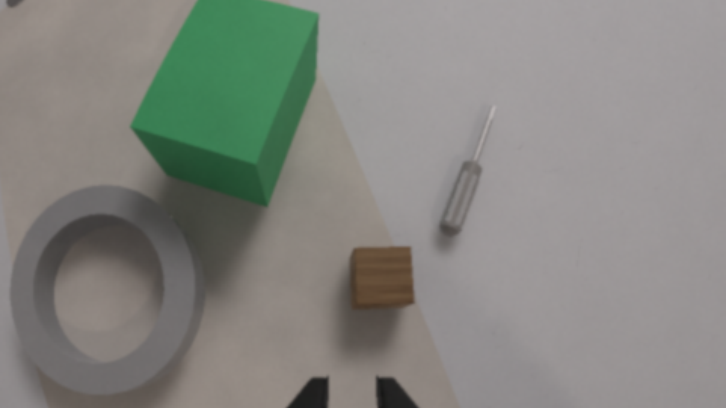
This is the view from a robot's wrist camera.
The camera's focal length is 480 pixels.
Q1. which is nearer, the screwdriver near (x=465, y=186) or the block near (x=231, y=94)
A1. the block

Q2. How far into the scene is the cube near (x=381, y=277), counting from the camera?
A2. 227 millimetres

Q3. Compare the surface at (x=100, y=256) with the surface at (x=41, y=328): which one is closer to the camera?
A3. the surface at (x=41, y=328)

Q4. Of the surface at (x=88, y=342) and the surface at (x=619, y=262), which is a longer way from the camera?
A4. the surface at (x=619, y=262)

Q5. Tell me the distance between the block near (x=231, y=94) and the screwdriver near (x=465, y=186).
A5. 133 millimetres

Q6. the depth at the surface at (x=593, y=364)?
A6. 254 millimetres

